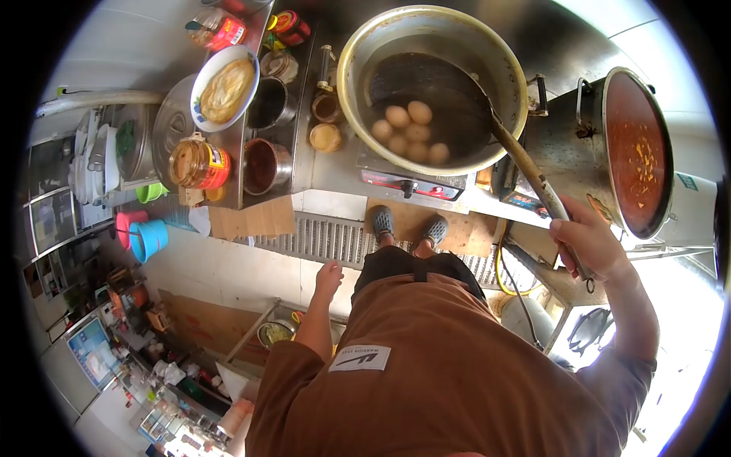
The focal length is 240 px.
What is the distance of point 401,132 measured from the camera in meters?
0.451

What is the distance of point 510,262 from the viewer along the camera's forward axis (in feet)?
4.218

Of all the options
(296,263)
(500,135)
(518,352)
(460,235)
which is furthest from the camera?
(296,263)

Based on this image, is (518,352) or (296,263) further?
(296,263)

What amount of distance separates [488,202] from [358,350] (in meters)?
0.684

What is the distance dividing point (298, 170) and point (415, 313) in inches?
18.83

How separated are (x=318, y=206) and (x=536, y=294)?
4.980 ft

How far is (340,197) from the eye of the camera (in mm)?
1297

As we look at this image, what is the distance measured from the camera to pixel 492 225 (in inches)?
48.09

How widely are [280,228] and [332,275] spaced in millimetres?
932

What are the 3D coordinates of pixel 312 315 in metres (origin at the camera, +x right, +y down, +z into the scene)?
(-0.140, 0.187, 0.511)

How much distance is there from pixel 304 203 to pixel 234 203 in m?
0.981

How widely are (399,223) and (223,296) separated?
5.108ft

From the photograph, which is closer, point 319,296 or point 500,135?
point 500,135

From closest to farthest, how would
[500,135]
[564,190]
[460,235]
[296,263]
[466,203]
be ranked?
[500,135] < [564,190] < [466,203] < [460,235] < [296,263]

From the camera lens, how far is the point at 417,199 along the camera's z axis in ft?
2.258

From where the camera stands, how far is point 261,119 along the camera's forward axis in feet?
1.698

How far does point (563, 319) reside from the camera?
611 millimetres

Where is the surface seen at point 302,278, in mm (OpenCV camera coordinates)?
(-461, 286, 1471)

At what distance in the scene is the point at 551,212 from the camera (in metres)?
0.243

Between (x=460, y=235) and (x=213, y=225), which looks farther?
(x=213, y=225)

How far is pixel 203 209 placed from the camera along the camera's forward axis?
4.809 ft

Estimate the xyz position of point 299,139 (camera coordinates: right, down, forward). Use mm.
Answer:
(-192, -251, 561)
